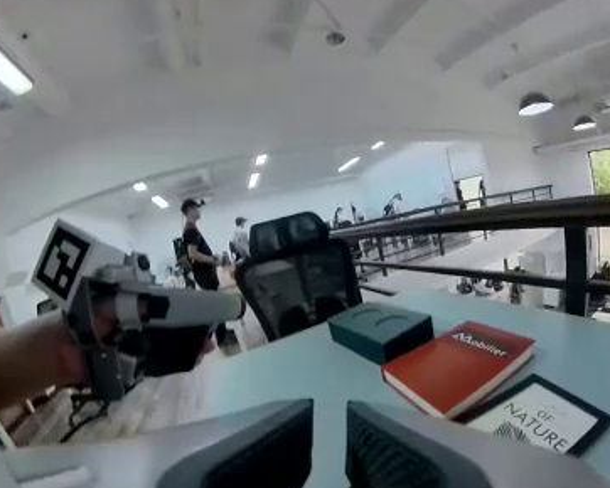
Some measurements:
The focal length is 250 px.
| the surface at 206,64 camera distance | 2.85 m |
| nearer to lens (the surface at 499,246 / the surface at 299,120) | The surface at 299,120 |
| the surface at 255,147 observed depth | 3.04 m |
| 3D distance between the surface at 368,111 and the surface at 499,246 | 3.59 m |
